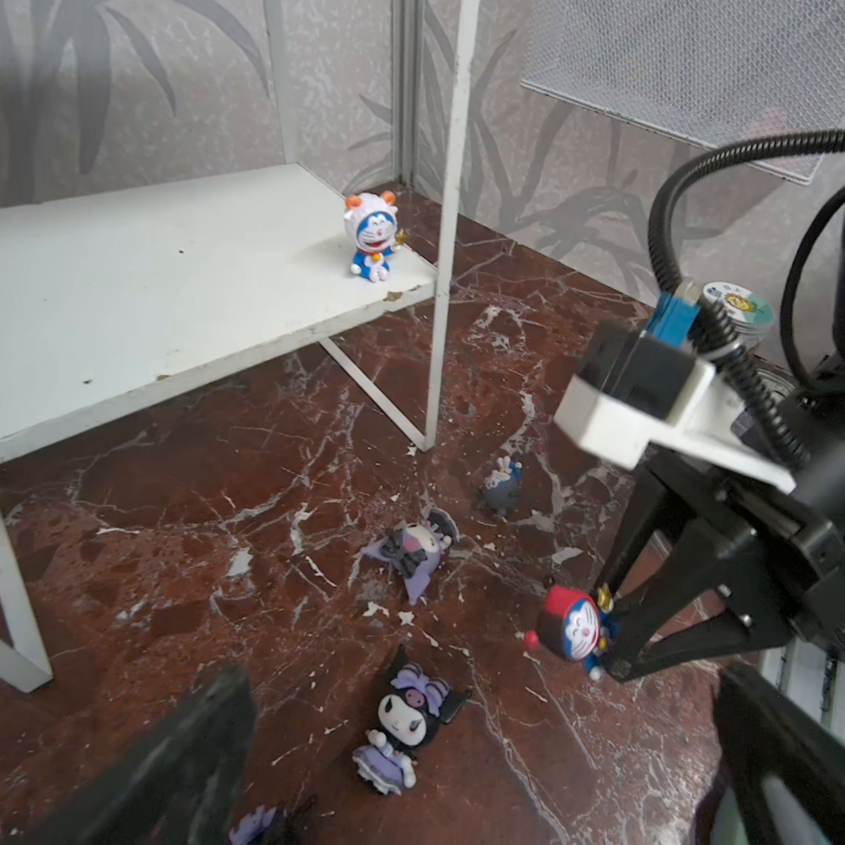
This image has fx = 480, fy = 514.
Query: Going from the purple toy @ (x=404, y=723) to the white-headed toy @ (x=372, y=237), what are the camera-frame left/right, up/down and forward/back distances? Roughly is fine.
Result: 0.02 metres left; 0.26 metres up; 0.02 metres forward
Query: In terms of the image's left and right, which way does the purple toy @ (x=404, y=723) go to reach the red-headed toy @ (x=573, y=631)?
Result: Right
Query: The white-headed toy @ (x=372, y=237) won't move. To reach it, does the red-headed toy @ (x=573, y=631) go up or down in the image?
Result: Up
